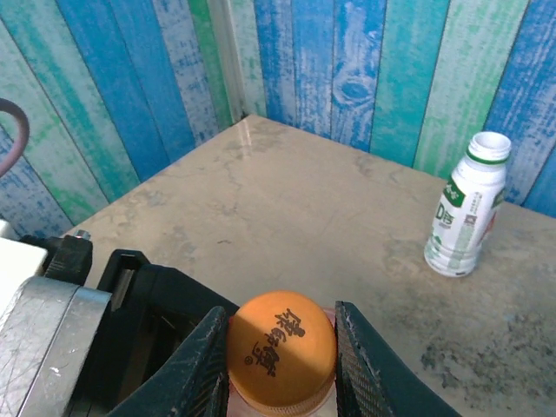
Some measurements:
Estimate how far the orange cap at (281, 347) lies from the white-labelled bottle at (465, 213) in the physical scene. Tell me briefly.

It's about 36.7 cm.

quick q: pixel (277, 295) under 20 cm from the cam?

yes

Is the white-labelled bottle at (465, 213) less than 20 cm out from the lens?

no

